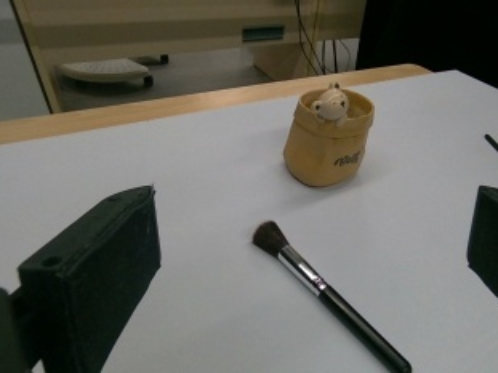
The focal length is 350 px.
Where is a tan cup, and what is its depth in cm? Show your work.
Location: (325, 144)
Edge pixels: (292, 127), (364, 148)
Size in the image = √((364 - 292)² + (148 - 127)²) = 75 px
True size ≈ 7.5 cm
Depth = focal length × true size / size in the image = 350 × 7.5 / 75 = 35.0 cm
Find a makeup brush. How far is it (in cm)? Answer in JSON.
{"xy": [271, 240], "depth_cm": 27.9}
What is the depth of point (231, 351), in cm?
21.9
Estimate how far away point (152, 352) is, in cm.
21.4
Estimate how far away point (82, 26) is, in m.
1.236
